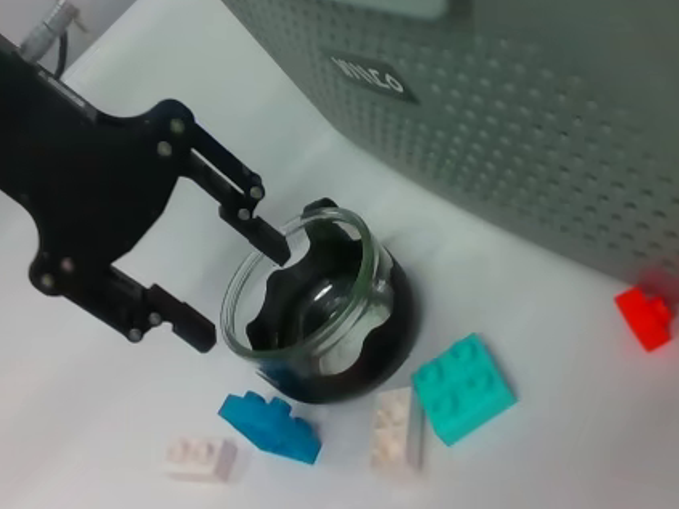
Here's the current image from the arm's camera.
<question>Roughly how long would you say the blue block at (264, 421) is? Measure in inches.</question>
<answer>Approximately 1.6 inches.</answer>
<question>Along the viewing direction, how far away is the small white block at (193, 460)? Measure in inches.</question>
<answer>Close to 16.9 inches.</answer>
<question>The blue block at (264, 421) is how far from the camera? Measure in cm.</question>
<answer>It's 39.2 centimeters away.</answer>
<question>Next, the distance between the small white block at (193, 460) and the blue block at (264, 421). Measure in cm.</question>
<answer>approx 5.8 centimeters</answer>
